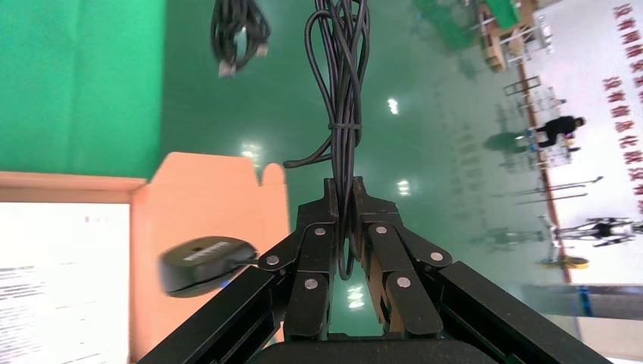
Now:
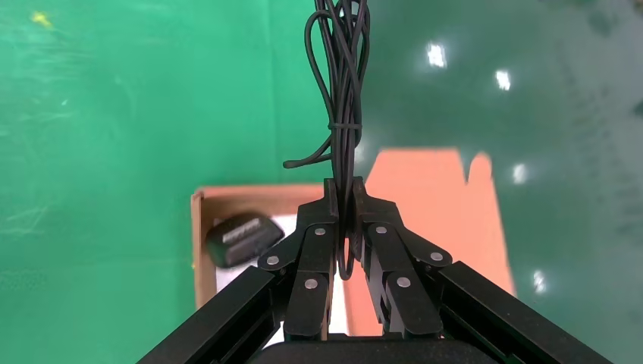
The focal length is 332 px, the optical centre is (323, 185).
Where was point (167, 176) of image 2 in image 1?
out of view
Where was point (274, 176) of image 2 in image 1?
[61, 166]
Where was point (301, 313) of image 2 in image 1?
on the gripper
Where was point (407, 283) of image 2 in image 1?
on the gripper
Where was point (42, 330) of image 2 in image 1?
out of view
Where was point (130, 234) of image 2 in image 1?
out of view
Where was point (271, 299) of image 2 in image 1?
on the gripper
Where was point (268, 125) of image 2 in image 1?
[61, 117]
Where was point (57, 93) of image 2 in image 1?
out of view
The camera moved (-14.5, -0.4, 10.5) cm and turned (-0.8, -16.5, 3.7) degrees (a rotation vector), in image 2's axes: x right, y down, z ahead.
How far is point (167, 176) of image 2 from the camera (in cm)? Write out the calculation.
Match in image 1: out of view, so can't triangulate
Depth ≈ 32.7 cm
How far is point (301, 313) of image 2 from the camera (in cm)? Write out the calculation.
Match in image 1: it moves with the camera, so can't triangulate
Depth ≈ 8.0 cm
